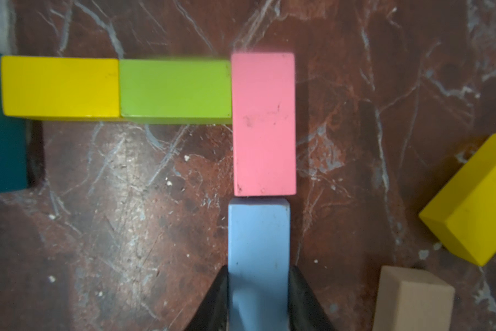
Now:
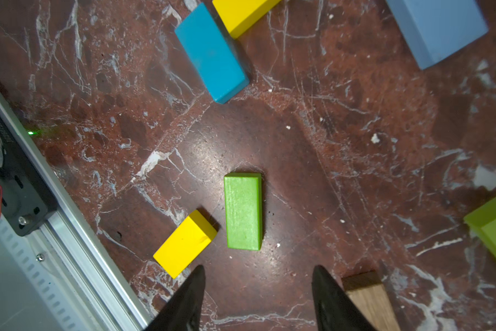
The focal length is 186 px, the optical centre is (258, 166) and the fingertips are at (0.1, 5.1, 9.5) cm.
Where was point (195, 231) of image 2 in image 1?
out of view
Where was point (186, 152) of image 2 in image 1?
out of view
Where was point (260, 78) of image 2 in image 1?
[46, 193]
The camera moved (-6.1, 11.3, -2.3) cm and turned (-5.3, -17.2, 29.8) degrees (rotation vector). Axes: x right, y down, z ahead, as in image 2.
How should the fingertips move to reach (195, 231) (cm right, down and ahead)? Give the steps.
In image 1: out of view, so can't triangulate
Estimated depth ≈ 16.6 cm
Right of the camera ≈ -5.6 cm
Down from the camera ≈ 5.4 cm
From the fingertips = (right, down, depth) - fingertips = (-5.6, 5.4, 16.6) - (0.1, 5.1, 9.5) = (-5.7, 0.3, 7.1) cm
If I closed now, would that point be between the fingertips? no
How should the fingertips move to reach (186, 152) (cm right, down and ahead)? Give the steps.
In image 1: out of view, so can't triangulate
Estimated depth ≈ 17.1 cm
Right of the camera = (x - centre x) * depth / focal length = (186 - 258) * 17.1 / 186 = -6.6 cm
Down from the camera = (y - centre y) * depth / focal length = (152 - 166) * 17.1 / 186 = -1.3 cm
From the fingertips = (right, down, depth) - fingertips = (-6.6, -1.3, 17.1) - (0.1, 5.1, 9.5) = (-6.7, -6.4, 7.6) cm
If I closed now, would that point be between the fingertips? no
